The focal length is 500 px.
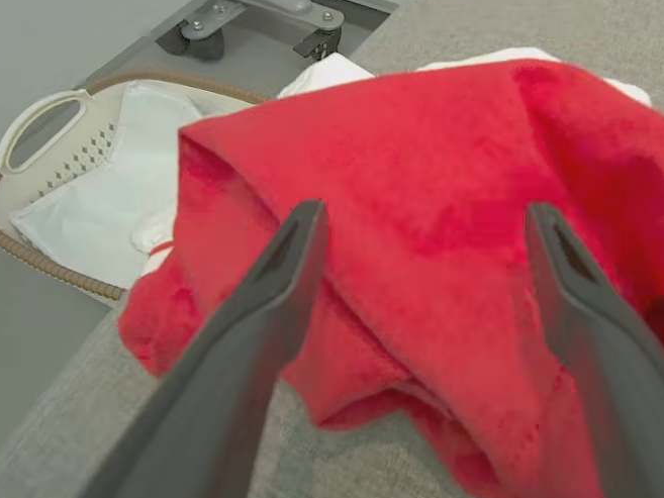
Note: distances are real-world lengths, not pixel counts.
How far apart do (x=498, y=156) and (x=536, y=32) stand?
0.598 ft

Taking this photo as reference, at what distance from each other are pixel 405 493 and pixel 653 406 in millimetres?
105

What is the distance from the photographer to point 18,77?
563 millimetres

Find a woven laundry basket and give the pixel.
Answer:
(56,146)

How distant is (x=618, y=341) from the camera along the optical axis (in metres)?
0.067

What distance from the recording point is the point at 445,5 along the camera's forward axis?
0.994ft

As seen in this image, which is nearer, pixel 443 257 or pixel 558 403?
pixel 558 403

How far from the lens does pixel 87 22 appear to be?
59.3 centimetres

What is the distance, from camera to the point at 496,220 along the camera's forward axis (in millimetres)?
131

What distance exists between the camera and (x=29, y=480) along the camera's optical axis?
0.593 ft

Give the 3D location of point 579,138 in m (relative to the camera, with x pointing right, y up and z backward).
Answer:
(0.069, 0.030, -0.127)

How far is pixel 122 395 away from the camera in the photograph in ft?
0.622

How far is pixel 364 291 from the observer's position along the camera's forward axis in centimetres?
12.2

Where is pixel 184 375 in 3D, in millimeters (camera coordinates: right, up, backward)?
(-20, -17, -74)

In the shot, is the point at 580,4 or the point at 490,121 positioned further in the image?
the point at 580,4

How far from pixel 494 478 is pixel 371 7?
75.8 centimetres

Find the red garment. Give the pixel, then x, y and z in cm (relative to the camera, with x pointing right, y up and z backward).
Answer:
(652, 213), at (7.9, 0.8, -11.1)

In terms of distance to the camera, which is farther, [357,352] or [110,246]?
[110,246]

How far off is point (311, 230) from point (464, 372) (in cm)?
4.7
